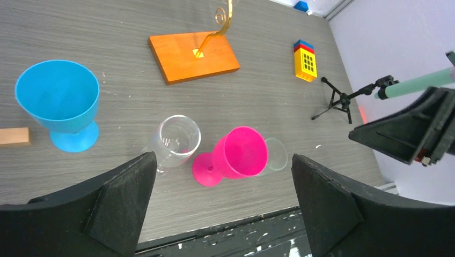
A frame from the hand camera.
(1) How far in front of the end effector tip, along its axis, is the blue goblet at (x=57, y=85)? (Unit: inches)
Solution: 6.7 in
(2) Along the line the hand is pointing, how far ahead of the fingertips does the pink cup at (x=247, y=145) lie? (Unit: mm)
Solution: 168 mm
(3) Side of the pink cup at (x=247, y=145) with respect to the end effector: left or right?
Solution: right
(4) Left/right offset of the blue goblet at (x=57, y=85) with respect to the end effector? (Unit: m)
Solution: left 0.232 m
